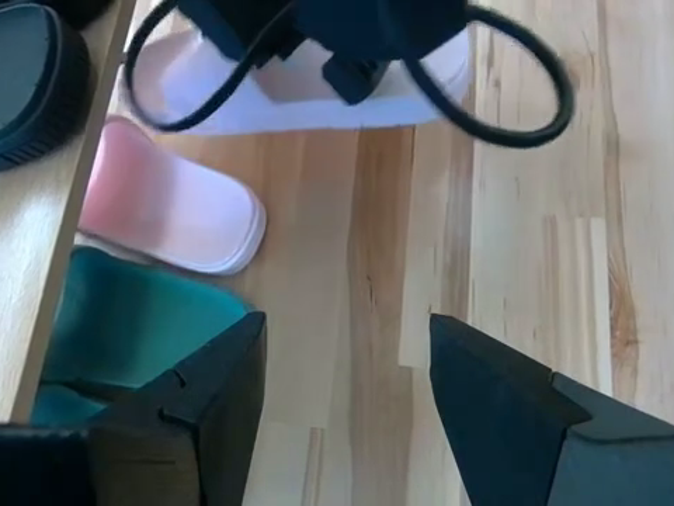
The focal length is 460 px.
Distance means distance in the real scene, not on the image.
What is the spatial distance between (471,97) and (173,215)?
0.262 metres

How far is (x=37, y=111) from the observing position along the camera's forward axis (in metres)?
0.203

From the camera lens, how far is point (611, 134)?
34.8 centimetres

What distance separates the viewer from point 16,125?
201 millimetres

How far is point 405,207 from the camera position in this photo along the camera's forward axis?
0.356 meters

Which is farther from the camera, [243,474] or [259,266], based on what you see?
[259,266]

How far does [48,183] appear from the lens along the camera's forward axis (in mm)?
227

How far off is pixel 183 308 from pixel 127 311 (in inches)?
1.79

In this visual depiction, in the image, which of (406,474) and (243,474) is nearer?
(243,474)

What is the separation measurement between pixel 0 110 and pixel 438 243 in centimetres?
27.9

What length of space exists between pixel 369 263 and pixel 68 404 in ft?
0.798

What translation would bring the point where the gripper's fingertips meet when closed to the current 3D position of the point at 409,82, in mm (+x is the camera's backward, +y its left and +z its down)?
(-155, -37, -118)

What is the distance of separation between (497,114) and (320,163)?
0.145 meters

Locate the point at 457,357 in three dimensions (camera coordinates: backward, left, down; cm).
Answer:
(-8.9, -2.3, 2.0)

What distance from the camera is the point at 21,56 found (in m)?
0.210

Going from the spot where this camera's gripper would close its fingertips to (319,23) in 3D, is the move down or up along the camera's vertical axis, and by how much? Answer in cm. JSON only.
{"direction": "up", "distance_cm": 12.9}

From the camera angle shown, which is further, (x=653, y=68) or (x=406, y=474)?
(x=653, y=68)

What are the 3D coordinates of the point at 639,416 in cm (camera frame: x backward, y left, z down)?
(-6.4, -4.2, 2.3)

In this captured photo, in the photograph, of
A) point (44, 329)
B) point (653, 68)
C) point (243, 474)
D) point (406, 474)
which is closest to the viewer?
point (243, 474)

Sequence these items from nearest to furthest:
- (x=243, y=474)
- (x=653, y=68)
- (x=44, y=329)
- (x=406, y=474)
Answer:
(x=243, y=474), (x=44, y=329), (x=406, y=474), (x=653, y=68)

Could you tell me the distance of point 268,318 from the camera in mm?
348

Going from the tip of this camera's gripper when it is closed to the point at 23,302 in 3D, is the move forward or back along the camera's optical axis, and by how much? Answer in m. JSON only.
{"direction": "forward", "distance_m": 0.101}

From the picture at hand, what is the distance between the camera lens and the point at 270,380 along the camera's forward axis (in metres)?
0.335

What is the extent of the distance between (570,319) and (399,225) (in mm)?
135

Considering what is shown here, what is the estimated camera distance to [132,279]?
1.170 feet

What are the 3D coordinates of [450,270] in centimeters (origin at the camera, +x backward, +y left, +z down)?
(-33.8, -8.2, 1.3)

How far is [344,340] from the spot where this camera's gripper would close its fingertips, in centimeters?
23.0
